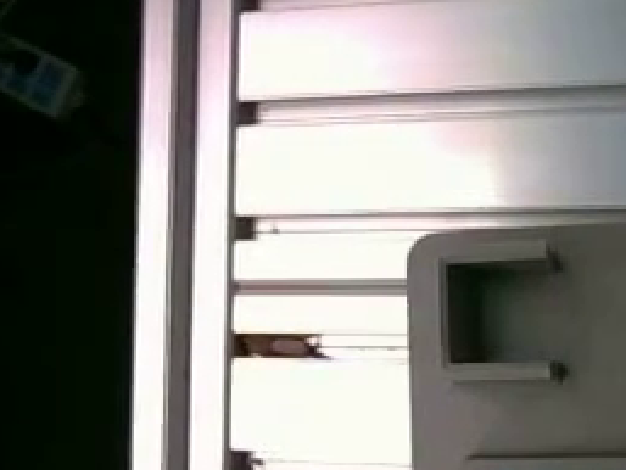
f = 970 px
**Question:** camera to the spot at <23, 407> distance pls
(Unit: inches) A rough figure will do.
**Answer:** 48 inches

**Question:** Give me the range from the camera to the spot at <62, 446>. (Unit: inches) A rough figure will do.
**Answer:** 47 inches

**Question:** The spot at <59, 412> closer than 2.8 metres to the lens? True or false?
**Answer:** true

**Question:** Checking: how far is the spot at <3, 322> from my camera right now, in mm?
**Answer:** 1244 millimetres

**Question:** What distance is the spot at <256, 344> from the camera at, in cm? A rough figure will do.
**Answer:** 32 centimetres

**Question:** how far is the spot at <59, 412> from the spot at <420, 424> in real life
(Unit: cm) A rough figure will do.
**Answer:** 99 centimetres

